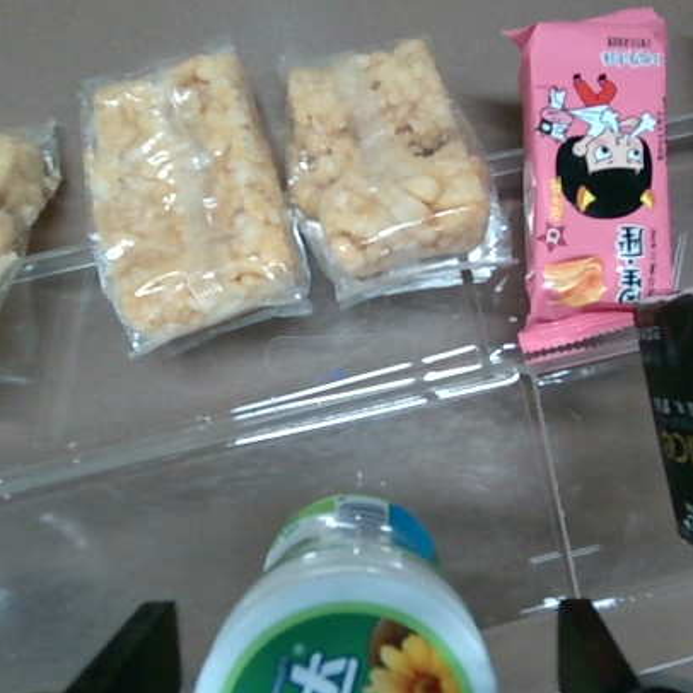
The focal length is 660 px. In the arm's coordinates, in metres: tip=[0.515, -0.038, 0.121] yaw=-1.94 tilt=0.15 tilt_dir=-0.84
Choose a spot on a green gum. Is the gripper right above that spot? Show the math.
Green gum: at (349, 671)
Where the gripper would land: (374, 607)
Error right in the picture ≈ -0.004 m
Error up in the picture ≈ 0.003 m
Picture right, in the arm's axes = (cos(yaw), sin(yaw)) = (cos(-1.94), sin(-1.94)) = (-0.361, -0.933)
Picture up, in the arm's axes = (-sin(yaw), cos(yaw)) = (0.933, -0.361)
Move = error right * picture right + error up * picture up = -0.004 * (-0.361, -0.933) + 0.003 * (0.933, -0.361) = (0.004, 0.003) m
Target = tip + move = (0.515, -0.038) + (0.004, 0.003) = (0.519, -0.035) m
Length of the move = sqrt(0.004^2 + 0.003^2) = 0.005 m
Lined up (within 0.02 m)? 0.005 < 0.02, so yes
